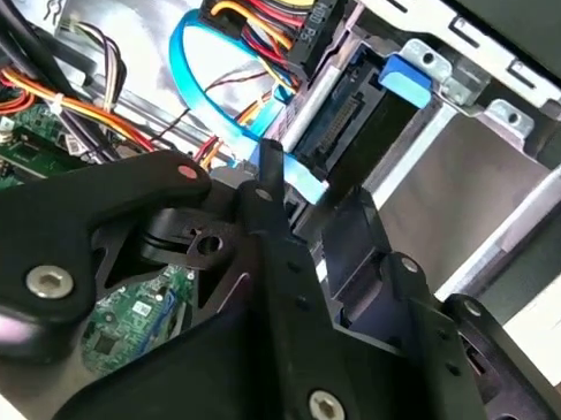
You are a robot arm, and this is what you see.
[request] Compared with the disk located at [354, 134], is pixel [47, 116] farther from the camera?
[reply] yes
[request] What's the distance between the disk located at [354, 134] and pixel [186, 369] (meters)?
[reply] about 0.110 meters
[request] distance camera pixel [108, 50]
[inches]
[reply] about 9.5 inches
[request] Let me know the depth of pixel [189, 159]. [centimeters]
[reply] about 11.6 centimeters
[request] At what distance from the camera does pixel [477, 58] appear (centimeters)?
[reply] about 13.1 centimeters
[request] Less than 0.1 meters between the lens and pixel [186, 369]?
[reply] yes
